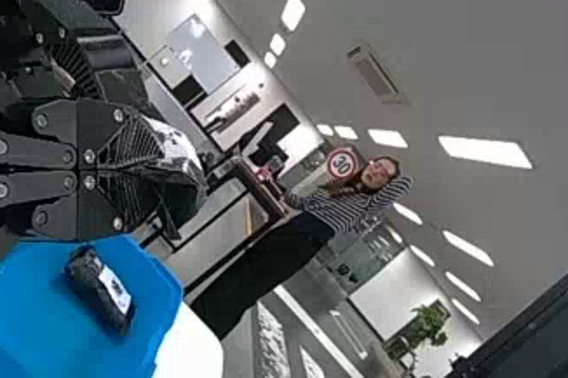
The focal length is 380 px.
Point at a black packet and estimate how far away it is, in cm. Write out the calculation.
Pixel: (98, 286)
Edge pixels: (70, 254), (129, 323)
Span in the image = sqrt((129 - 70)^2 + (323 - 254)^2) = 91 px
Actual span: about 12.5 cm
Distance = focal length * actual span / span in the image = 380 * 12.5 / 91 = 52.2 cm
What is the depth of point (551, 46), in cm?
225.5
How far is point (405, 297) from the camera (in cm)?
573.6
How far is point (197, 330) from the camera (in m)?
0.735
